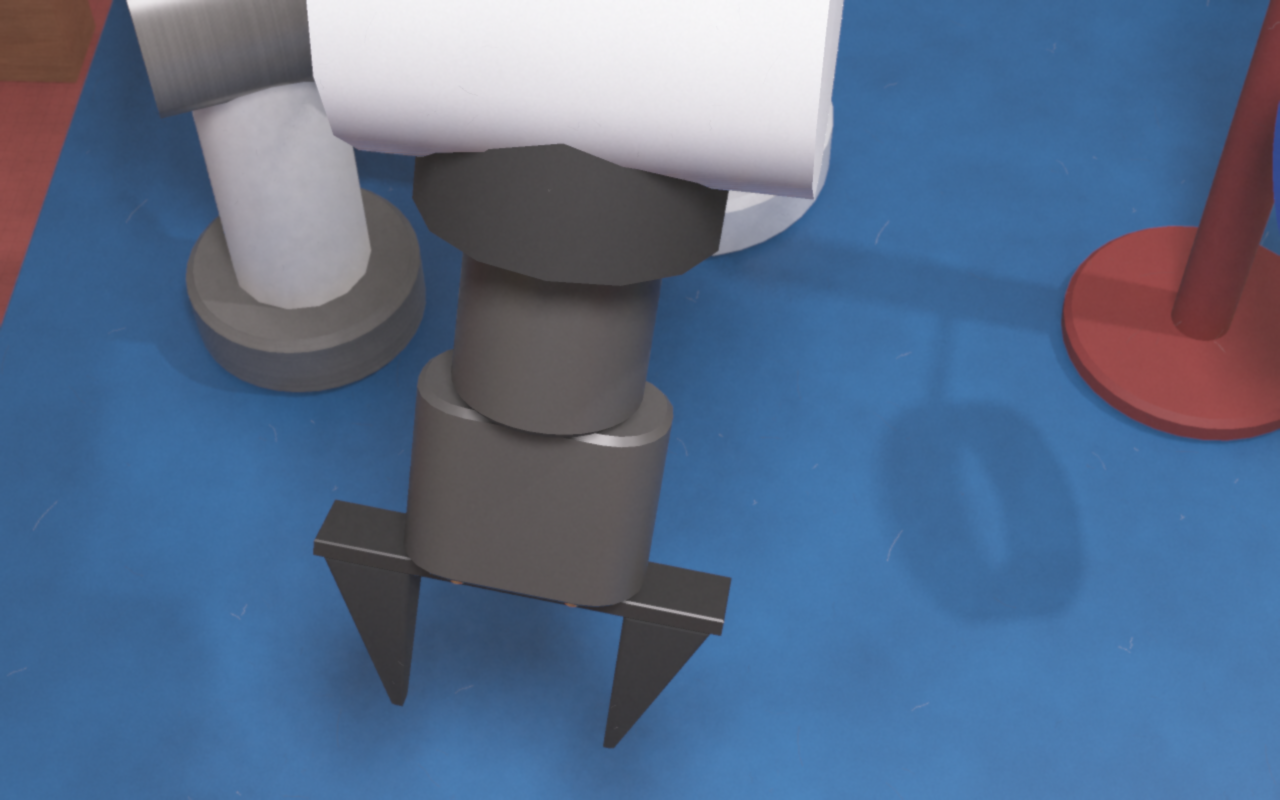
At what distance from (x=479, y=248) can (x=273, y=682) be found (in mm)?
337

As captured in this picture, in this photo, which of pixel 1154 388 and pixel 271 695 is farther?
pixel 1154 388

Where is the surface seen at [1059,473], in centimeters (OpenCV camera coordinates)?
(18.0, 3.2, 81.2)

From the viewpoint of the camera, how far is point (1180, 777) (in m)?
0.722

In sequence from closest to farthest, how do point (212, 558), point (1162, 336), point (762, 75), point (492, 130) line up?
point (762, 75) → point (492, 130) → point (212, 558) → point (1162, 336)

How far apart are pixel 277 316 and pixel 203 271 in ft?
0.148

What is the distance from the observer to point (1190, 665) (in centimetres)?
75.3

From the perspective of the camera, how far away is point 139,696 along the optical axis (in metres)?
0.749

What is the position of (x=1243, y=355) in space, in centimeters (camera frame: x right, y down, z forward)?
(26.6, -2.0, 83.4)

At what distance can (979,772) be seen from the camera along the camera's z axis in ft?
2.377

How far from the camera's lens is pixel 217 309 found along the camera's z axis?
0.829 meters

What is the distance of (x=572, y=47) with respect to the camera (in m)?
0.424

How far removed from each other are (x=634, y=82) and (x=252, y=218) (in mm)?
394

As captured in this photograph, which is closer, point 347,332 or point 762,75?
point 762,75

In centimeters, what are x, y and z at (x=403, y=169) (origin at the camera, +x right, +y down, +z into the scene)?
(-11.6, -11.3, 93.2)

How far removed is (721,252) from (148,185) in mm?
284

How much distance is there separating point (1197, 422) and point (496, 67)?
0.477 m

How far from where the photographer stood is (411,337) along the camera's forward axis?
0.858m

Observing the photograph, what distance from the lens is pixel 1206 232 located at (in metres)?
0.796

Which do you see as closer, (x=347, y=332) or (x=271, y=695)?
(x=271, y=695)

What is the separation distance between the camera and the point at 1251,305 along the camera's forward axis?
0.852 metres

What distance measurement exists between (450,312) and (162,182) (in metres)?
0.170

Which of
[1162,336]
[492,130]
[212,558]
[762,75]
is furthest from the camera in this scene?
[1162,336]
